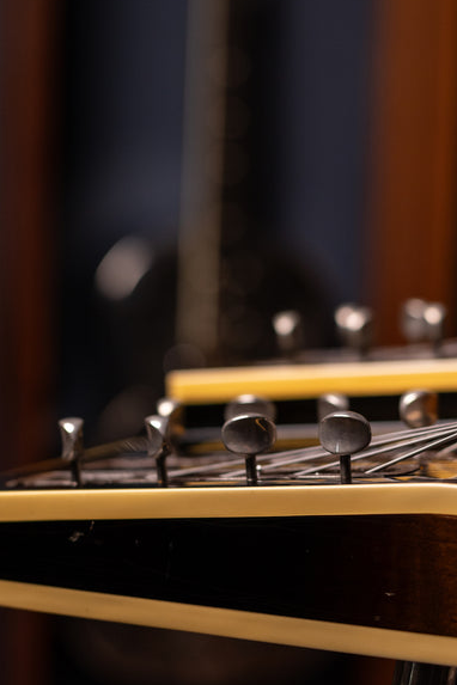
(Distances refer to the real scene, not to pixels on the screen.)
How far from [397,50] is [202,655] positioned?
105 cm

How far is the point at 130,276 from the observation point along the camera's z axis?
2.05 m

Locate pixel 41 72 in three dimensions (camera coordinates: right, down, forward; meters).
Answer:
(-0.28, -0.41, 1.98)

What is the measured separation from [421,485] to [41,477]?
0.26 metres

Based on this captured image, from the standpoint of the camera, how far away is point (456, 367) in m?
0.89

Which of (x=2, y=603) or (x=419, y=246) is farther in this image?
(x=419, y=246)

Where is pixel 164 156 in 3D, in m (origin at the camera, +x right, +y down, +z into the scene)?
(-0.11, -0.31, 2.16)

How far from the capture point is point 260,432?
681mm

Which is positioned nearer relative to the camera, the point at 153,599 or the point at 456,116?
the point at 153,599

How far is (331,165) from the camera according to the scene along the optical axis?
2.24 meters

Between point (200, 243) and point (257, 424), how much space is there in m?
1.41

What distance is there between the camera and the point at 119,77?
2135 mm

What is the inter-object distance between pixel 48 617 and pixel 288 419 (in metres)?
1.16

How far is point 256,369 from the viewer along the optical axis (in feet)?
3.36

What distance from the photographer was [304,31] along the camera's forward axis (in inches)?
87.2

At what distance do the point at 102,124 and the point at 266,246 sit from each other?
335 mm

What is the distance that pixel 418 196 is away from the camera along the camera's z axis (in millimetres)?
2183

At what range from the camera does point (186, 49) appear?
2.15 m

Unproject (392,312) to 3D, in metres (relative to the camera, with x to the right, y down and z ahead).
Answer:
(0.28, -0.05, 2.18)

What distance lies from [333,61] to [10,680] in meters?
1.16
